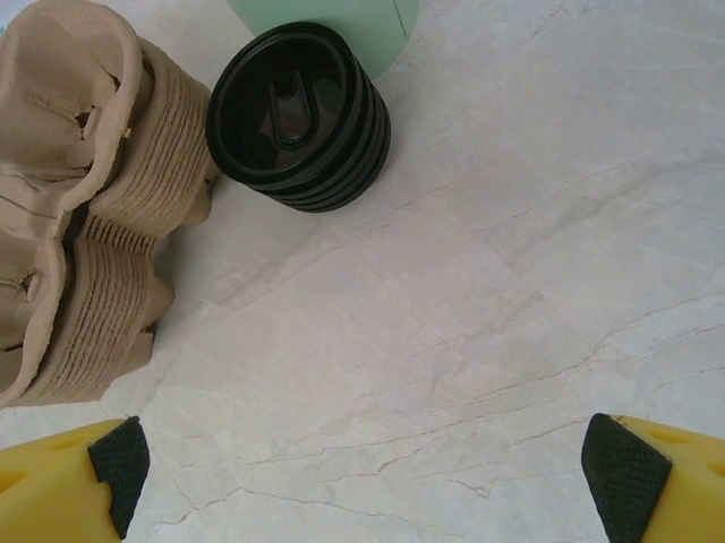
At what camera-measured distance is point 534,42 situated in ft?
0.849

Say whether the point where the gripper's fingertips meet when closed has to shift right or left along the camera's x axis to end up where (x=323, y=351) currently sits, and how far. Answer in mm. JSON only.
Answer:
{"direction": "left", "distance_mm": 22}

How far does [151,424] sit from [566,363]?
0.264 metres

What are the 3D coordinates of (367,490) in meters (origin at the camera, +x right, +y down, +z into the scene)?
(0.006, 0.120, 0.245)

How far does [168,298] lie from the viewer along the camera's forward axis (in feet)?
0.990

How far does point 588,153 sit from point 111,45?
253 mm

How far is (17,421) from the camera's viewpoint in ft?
1.124

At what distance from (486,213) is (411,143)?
6.5 cm

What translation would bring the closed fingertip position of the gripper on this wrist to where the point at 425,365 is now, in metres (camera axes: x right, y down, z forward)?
(0.036, 0.016, 0.153)

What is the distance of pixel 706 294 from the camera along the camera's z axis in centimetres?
20.8

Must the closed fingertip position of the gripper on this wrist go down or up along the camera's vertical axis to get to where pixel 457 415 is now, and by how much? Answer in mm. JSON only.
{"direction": "down", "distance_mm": 41}

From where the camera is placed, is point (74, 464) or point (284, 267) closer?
point (74, 464)

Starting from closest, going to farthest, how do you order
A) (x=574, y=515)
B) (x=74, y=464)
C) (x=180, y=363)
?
(x=74, y=464) → (x=574, y=515) → (x=180, y=363)

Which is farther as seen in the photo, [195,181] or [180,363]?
[180,363]

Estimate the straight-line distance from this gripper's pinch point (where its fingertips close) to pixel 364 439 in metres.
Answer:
0.168

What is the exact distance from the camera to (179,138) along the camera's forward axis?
243 mm

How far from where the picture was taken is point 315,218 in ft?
0.939

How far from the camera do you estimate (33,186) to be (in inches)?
8.85

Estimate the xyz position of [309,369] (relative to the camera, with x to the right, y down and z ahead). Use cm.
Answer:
(-2.9, 5.8, 26.9)

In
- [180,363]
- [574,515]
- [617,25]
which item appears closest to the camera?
[574,515]

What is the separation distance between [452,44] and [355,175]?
0.113 m

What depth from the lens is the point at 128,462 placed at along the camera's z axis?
8.7 cm

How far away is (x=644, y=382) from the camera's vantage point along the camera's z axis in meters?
0.210

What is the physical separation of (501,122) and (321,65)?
0.352ft

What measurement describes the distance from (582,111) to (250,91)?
18.4cm

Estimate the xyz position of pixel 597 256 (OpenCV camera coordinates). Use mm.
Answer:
(123, -9, 227)

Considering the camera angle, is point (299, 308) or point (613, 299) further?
point (299, 308)
